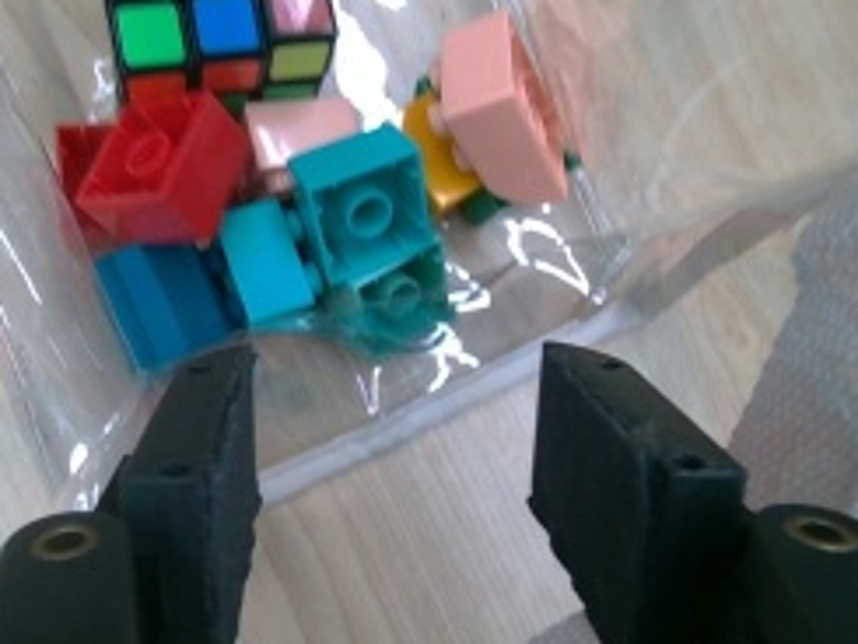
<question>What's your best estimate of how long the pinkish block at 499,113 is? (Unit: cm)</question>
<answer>5.3</answer>
